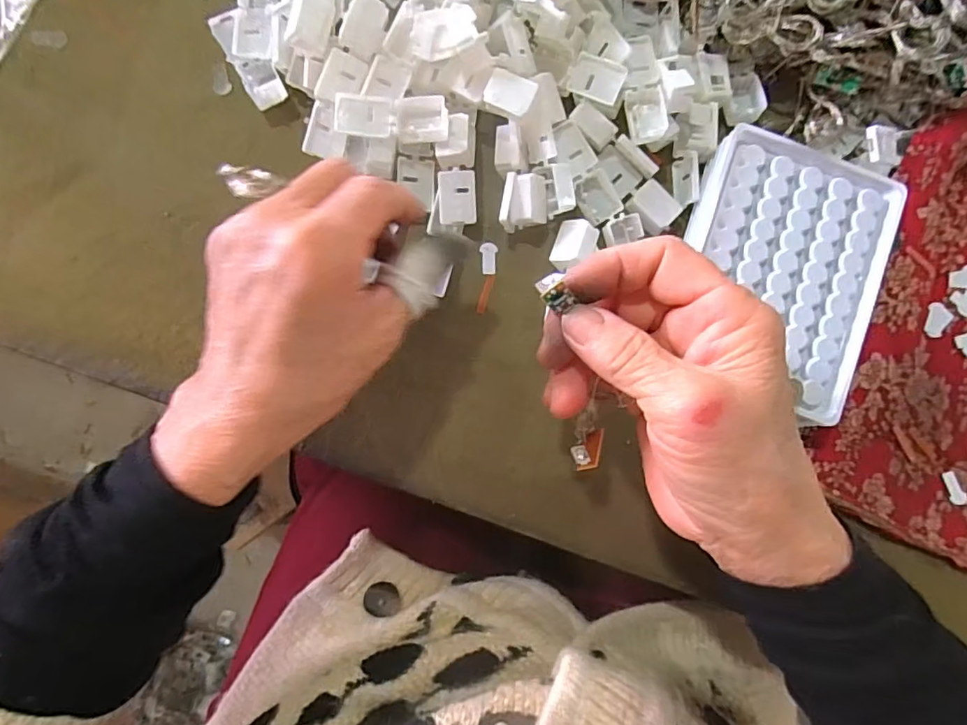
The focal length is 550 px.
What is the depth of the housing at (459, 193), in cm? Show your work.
Edges: (456, 169), (456, 225)
Physical span ≈ 3.0 cm
Apparent span = 225 - 169 = 56 px
Distance from the camera = focal length * physical span / apparent span = 550 * 3.0 / 56 = 29.5 cm
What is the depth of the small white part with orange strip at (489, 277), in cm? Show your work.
Edges: (488, 242), (485, 311)
Physical span ≈ 3.8 cm
Apparent span = sqrt((488 - 485)^2 + (311 - 242)^2) = 69 px
Distance from the camera = focal length * physical span / apparent span = 550 * 3.8 / 69 = 30.3 cm
